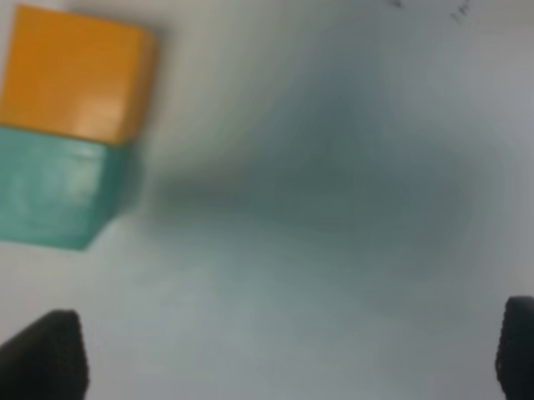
<question>Once the picture is rotated 180 degrees, which would have the smaller top-origin y pixel value, the orange block at 78,77 or the teal block at 60,182?</question>
<answer>The teal block.</answer>
<question>If this photo were printed as a transparency, would the orange block at 78,77 appear on the left or right when viewed face-up?</question>
<answer>Left.</answer>
